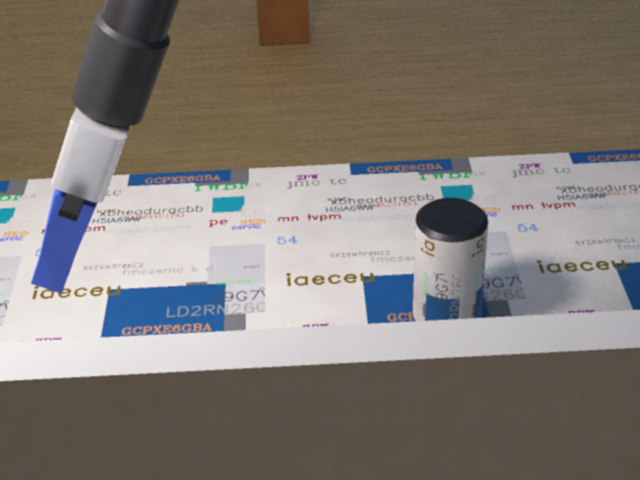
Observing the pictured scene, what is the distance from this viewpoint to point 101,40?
26.24 inches

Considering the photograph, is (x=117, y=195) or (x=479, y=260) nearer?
(x=479, y=260)

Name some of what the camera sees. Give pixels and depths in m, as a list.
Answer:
- can (449, 260): 0.970 m

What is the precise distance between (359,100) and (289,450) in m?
2.268

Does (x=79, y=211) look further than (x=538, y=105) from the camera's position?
No

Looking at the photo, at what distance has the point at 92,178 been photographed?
0.704 metres

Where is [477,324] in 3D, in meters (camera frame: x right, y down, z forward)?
(0.058, 0.031, 0.397)

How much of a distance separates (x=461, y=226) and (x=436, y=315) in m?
0.097

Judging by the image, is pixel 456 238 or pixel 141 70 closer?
pixel 141 70

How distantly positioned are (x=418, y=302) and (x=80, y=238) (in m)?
0.390

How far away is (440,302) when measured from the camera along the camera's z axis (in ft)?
3.290

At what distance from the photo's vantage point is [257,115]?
2.596 metres

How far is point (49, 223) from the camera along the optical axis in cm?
73.0

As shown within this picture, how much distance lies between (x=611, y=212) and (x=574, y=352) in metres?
0.831

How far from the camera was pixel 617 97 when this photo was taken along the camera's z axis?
2608 millimetres

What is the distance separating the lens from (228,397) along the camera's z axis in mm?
392

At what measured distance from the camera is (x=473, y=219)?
38.40 inches

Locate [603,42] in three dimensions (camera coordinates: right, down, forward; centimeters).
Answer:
(74.5, -51.9, 283.3)
